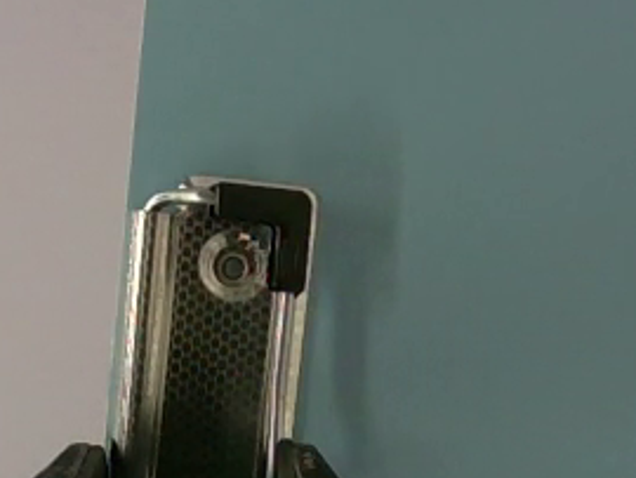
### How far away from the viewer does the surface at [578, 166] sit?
about 6.2 in

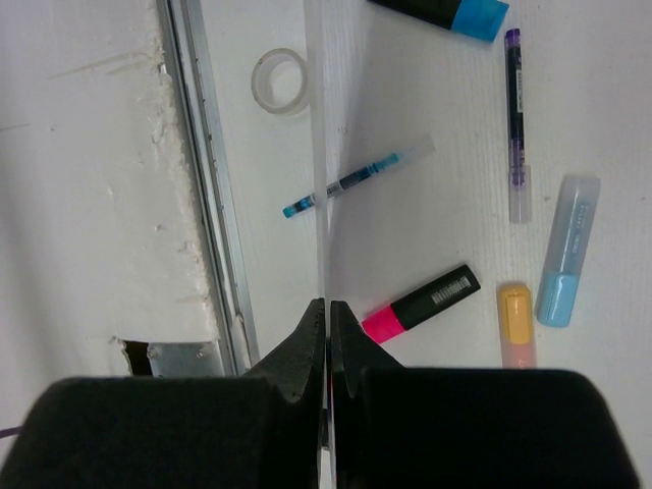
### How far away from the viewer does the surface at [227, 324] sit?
about 16.2 in

